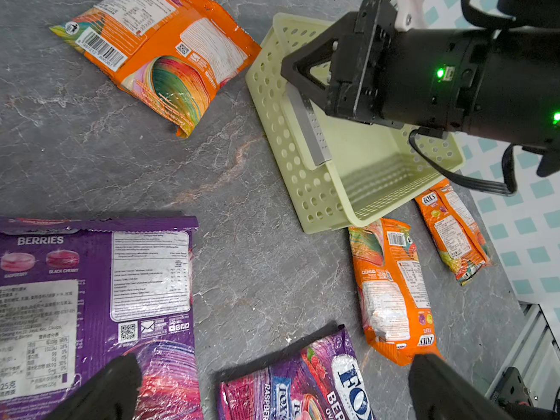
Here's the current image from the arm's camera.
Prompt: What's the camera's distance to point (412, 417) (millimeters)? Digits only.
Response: 347

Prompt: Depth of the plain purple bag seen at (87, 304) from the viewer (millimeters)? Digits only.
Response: 183

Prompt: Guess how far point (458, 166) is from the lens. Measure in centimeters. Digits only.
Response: 43.5

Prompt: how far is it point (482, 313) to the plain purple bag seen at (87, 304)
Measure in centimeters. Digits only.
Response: 57.7

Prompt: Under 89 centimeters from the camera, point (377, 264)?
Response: yes

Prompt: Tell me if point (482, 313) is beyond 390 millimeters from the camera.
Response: yes

